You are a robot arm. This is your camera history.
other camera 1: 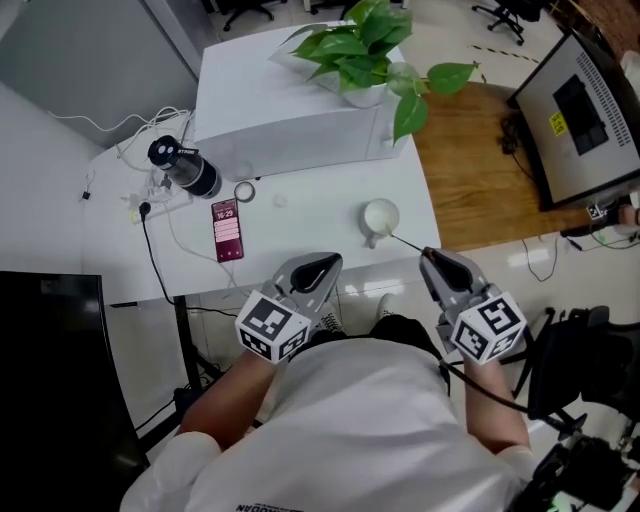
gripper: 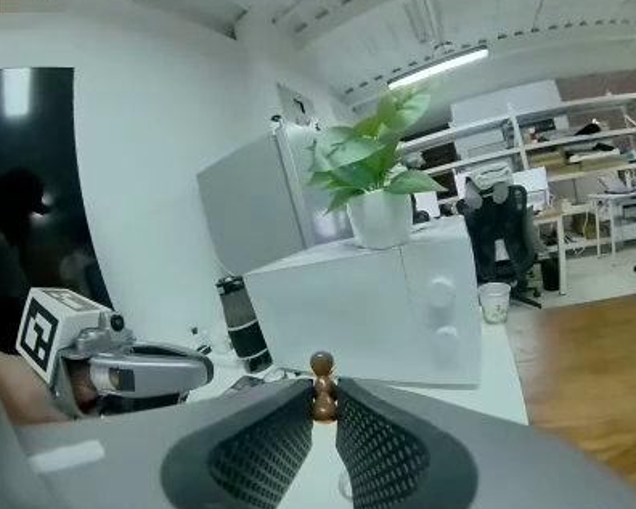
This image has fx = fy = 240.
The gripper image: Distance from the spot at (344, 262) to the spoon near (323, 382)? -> approx 29.7 cm
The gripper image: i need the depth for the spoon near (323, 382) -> Close to 10.4 cm.
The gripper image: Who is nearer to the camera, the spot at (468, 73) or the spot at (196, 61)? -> The spot at (196, 61) sits closer.
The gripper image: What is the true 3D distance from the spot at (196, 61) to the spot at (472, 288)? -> About 180.8 cm, straight-line.
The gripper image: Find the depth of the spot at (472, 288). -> Approximately 29.3 cm.
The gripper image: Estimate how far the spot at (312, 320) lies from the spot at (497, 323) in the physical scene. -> Approximately 42.1 cm.
